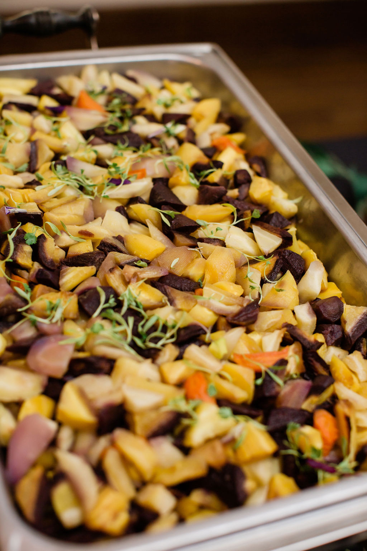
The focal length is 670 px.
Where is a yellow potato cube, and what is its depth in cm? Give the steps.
Position in the image: (143, 246)
Edge pixels: (124, 241), (163, 251)
Apparent size = √((163 − 124)² + (251 − 241)²) = 40 px
Real size ≈ 2.9 cm
Distance from the camera = focal length × real size ÷ apparent size = 670 × 2.9 ÷ 40 = 48.6 cm
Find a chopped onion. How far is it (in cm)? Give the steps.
Position in the image: (28, 444)
Edge pixels: (8, 479), (44, 417)
Apparent size = √((44 − 8)² + (479 − 417)²) = 72 px
Real size ≈ 4.0 cm
Distance from the camera = focal length × real size ÷ apparent size = 670 × 4.0 ÷ 72 = 37.2 cm
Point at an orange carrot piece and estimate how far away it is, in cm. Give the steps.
Position in the image: (261, 358)
Edge pixels: (236, 362), (287, 354)
Apparent size = √((287 − 236)² + (362 − 354)²) = 52 px
Real size ≈ 3.4 cm
Distance from the camera = focal length × real size ÷ apparent size = 670 × 3.4 ÷ 52 = 43.8 cm
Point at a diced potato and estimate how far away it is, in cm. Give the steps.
Position in the image: (181, 471)
Edge pixels: (153, 480), (206, 464)
Apparent size = √((206 − 153)² + (480 − 464)²) = 55 px
Real size ≈ 3.1 cm
Distance from the camera = focal length × real size ÷ apparent size = 670 × 3.1 ÷ 55 = 37.8 cm
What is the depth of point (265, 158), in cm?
61.5
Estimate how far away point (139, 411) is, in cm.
39.0
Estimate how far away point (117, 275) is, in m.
0.46
